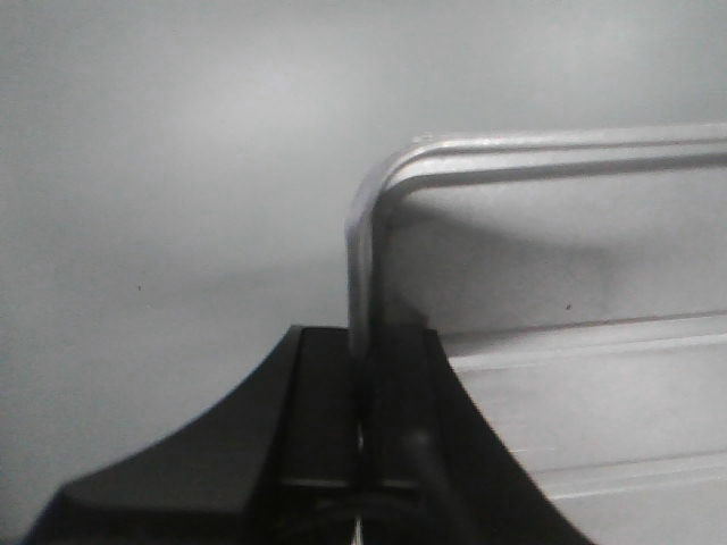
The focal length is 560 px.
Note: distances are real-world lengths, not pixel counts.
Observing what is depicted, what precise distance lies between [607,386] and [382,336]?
0.294 feet

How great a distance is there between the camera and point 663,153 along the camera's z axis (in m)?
0.141

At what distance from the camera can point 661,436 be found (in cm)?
17.7

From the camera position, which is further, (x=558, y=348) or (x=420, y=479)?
(x=558, y=348)

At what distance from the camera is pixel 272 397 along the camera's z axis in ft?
0.289

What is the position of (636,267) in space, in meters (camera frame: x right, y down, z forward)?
(0.077, 0.005, 0.152)

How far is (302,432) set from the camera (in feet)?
0.280

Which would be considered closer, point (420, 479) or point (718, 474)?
point (420, 479)

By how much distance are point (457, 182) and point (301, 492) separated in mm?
84

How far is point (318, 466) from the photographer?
0.079 meters

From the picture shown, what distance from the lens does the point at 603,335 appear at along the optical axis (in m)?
0.160

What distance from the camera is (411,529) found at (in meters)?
0.069

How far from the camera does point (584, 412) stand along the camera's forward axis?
6.76 inches

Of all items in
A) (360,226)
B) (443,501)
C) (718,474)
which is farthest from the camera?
(718,474)

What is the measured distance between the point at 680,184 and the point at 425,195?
67mm

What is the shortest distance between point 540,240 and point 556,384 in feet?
0.153

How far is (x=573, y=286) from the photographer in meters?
0.151

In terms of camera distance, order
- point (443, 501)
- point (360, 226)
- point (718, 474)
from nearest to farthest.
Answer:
1. point (443, 501)
2. point (360, 226)
3. point (718, 474)

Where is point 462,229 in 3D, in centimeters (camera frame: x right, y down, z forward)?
(2.8, -0.4, 14.0)

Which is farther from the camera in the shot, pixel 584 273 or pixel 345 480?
pixel 584 273

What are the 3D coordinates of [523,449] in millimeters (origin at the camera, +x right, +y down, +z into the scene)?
(52, 61, 171)

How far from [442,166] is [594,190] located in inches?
1.62

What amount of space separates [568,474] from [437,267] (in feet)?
0.277
